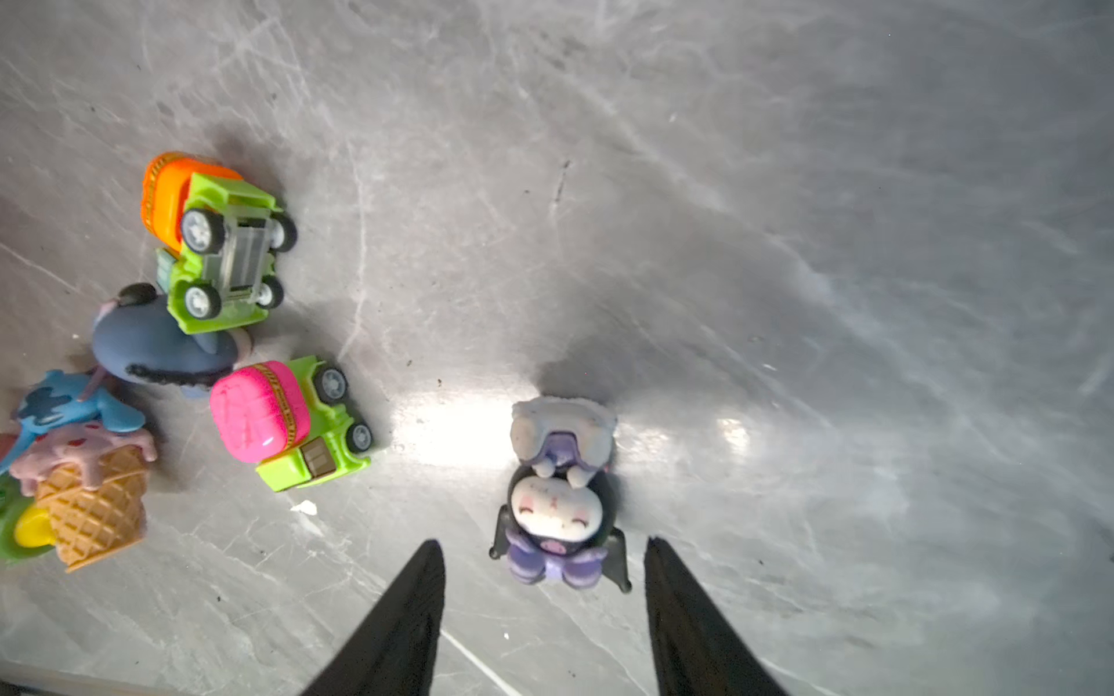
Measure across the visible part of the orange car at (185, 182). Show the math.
Actual size: about 2.8 cm
Endpoints: (147, 228), (207, 157)
Apparent size = sqrt((207 - 147)^2 + (228 - 157)^2) = 93 px
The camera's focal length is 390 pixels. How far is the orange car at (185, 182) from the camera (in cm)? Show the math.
Distance from the camera = focal length * actual size / apparent size = 390 * 2.8 / 93 = 11.7 cm
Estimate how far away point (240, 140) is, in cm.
14.1
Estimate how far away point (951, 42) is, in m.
0.100
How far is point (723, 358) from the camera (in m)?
0.128
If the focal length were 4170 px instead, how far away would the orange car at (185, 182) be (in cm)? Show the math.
Distance from the camera = focal length * actual size / apparent size = 4170 * 2.8 / 93 = 125.5 cm
